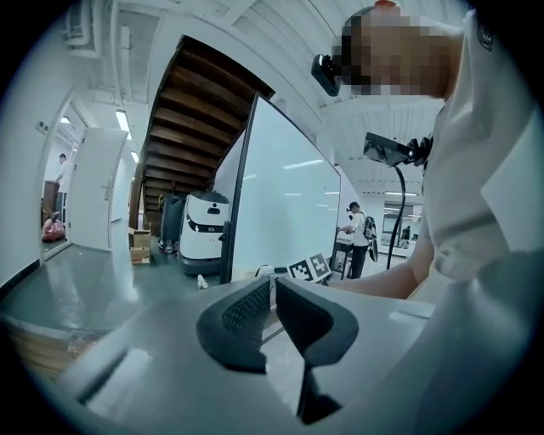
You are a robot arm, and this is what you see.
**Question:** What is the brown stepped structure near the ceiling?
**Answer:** A staircase

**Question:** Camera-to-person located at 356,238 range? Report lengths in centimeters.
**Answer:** Depth: 213 centimetres.

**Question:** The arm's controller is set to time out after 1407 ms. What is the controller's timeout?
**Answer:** The controller's timeout is 1407 ms.

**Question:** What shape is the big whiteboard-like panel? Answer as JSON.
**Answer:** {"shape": "rectangular"}

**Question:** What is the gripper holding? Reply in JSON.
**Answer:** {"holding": null}

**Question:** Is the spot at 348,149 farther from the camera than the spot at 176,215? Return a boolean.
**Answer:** true

